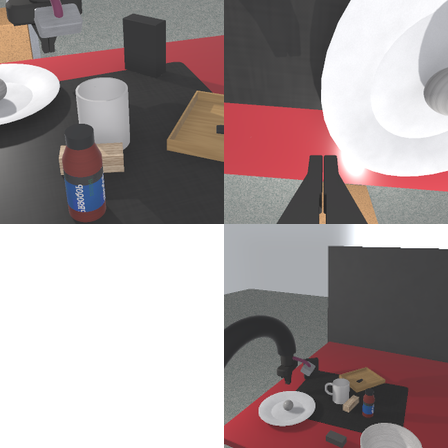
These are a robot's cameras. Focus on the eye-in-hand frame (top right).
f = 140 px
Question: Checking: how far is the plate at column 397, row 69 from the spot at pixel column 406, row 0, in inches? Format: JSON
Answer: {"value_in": 1.9}

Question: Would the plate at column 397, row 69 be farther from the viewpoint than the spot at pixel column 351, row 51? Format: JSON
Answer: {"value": true}

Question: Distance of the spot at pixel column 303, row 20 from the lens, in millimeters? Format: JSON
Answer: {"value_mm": 99}

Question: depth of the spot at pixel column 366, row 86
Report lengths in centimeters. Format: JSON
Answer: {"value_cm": 12.5}

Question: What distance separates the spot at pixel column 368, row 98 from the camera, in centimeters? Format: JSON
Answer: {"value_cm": 13.3}

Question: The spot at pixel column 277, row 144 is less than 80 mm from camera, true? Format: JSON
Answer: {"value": false}

